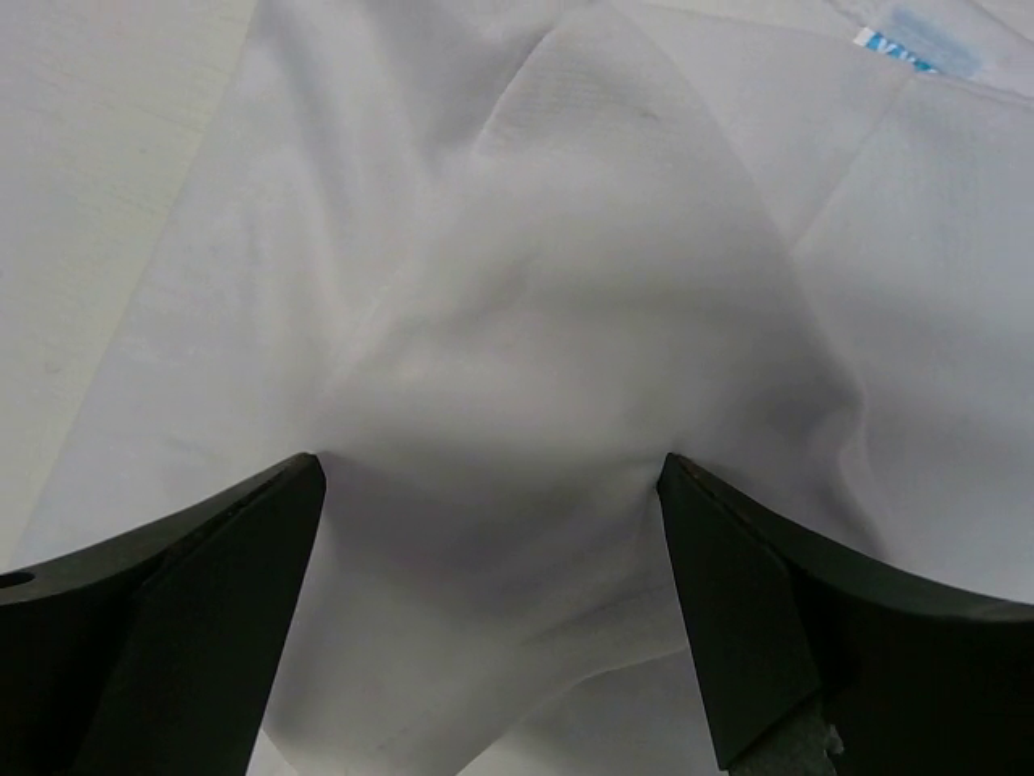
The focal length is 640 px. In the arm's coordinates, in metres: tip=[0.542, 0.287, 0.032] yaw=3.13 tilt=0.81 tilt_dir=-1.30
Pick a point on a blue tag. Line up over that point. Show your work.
Blue tag: pixel (882, 44)
Spot straight below the gripper: (499, 462)
Gap right in the picture ≈ 0.081 m
Gap up in the picture ≈ 0.091 m
Picture right, in the arm's axes = (cos(yaw), sin(yaw)) = (cos(3.13), sin(3.13)) = (-1.000, 0.012)
Picture up, in the arm's axes = (-sin(yaw), cos(yaw)) = (-0.012, -1.000)
Move = gap right · picture right + gap up · picture up = 0.081 · (-1.000, 0.012) + 0.091 · (-0.012, -1.000) = (-0.082, -0.090) m
Goal = tip + move = (0.542, 0.287) + (-0.082, -0.090) = (0.460, 0.197) m
Distance to move = √((-0.082)² + (-0.090)²) = 0.122 m
Lined up to begin with (within 0.02 m)? 0.122 ≥ 0.02, so no
